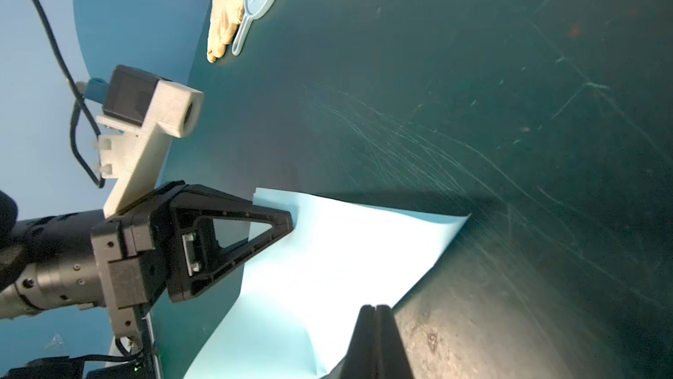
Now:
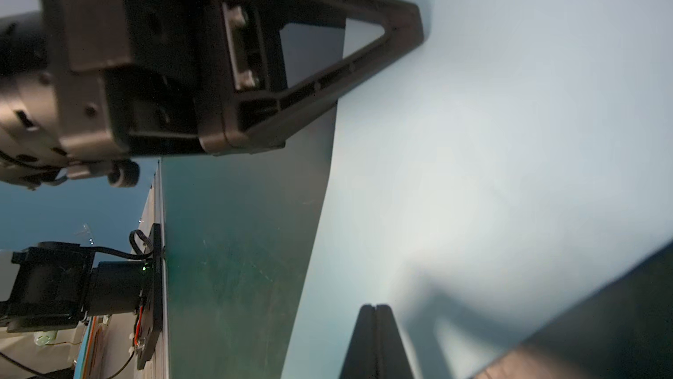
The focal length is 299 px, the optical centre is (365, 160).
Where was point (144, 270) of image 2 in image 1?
[136, 370]
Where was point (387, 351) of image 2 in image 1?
on the gripper
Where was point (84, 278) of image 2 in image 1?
out of view
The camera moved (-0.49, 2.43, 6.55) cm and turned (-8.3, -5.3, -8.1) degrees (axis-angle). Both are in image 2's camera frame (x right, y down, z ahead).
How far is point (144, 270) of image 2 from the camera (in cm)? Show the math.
Match in image 1: (136, 370)
Lens distortion: small, but non-square pixels can throw off triangulation
Estimated depth ≈ 42.2 cm
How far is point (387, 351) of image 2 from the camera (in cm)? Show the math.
Match in image 1: it moves with the camera, so can't triangulate
Estimated depth ≈ 7.7 cm
